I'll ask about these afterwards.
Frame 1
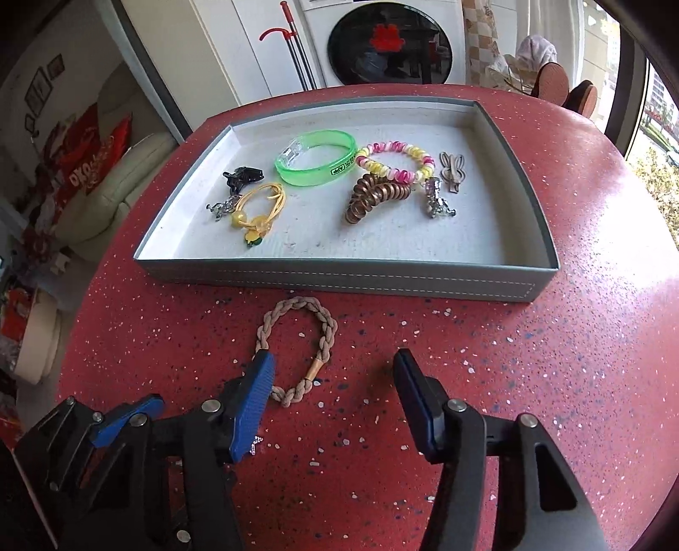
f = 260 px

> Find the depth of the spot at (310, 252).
6.6 in
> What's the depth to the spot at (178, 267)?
6.3 in
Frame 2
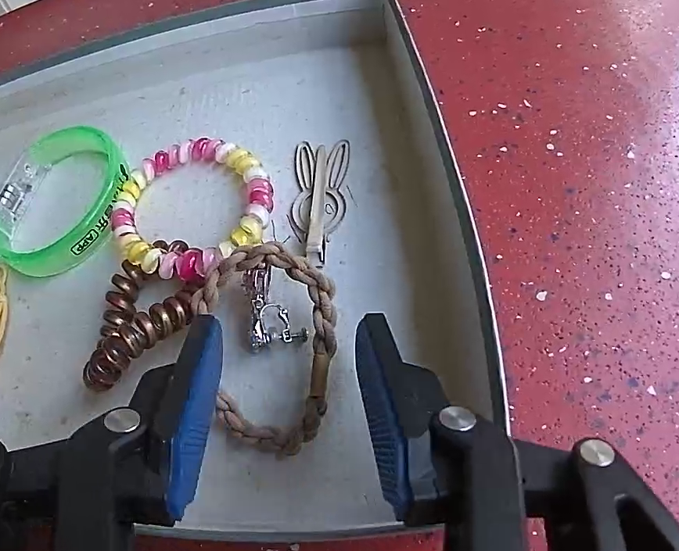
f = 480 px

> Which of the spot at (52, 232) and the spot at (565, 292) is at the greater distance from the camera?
the spot at (52, 232)
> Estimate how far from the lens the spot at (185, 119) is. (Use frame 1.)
29.9 in
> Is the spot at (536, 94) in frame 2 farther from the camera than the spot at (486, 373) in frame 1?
yes
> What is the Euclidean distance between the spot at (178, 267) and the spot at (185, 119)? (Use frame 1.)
40.3 in
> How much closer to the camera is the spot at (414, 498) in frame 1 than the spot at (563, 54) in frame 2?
4.2 in
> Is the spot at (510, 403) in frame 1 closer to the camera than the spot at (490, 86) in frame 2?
yes
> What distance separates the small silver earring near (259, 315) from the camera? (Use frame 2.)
5.9 in
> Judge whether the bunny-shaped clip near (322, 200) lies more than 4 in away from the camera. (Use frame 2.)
yes
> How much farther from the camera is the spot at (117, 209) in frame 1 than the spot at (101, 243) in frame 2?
20.0 in
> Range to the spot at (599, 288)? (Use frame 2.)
5.9 in
